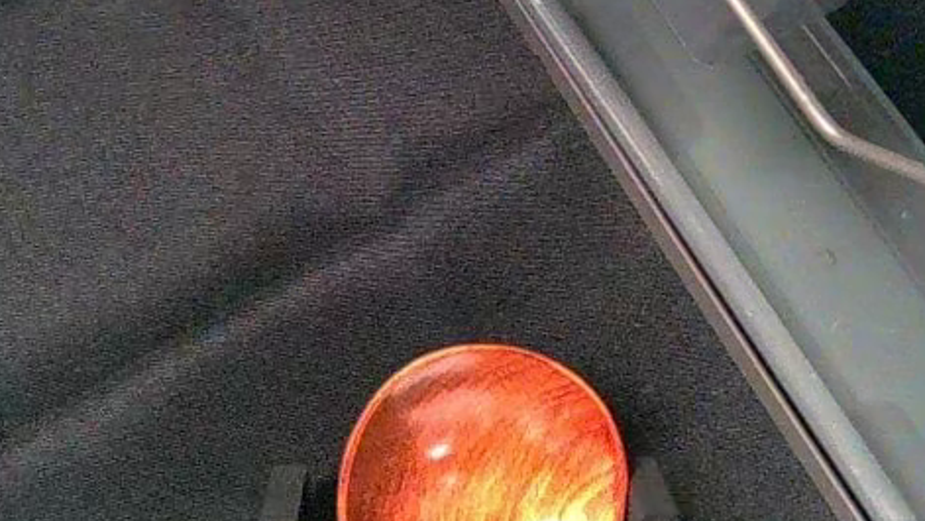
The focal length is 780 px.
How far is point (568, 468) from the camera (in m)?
0.175
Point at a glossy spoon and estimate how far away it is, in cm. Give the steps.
Pixel: (484, 461)
Edge pixels: (339, 509), (627, 483)
Apparent size = sqrt((627 - 339)^2 + (509 - 483)^2) = 289 px
True size: about 6.5 cm
Distance from the camera = focal length * true size / apparent size = 780 * 6.5 / 289 = 17.5 cm
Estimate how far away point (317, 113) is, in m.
0.218
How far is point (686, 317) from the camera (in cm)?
20.2
